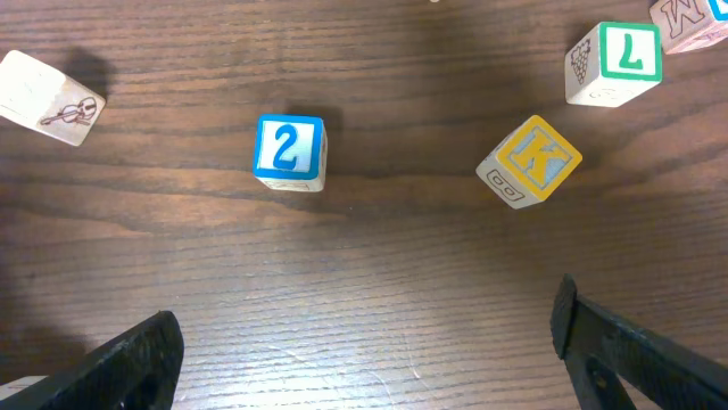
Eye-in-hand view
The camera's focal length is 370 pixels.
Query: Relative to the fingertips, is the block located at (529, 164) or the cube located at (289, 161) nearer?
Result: It would be the cube.
